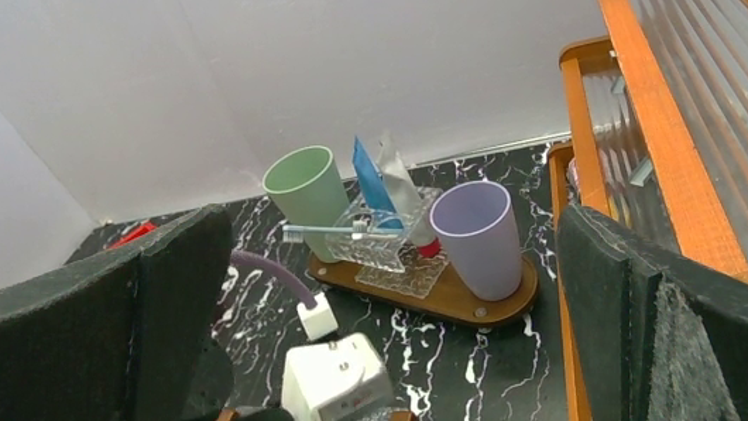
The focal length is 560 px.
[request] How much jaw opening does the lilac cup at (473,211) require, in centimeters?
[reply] 7.0
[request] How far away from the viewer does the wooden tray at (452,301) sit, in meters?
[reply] 0.576
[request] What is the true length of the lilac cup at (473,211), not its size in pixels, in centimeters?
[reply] 11.7
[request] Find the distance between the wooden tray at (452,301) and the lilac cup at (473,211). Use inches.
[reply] 3.9
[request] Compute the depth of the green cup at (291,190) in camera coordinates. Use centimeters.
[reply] 61.0
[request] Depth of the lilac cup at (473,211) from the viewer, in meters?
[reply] 0.557
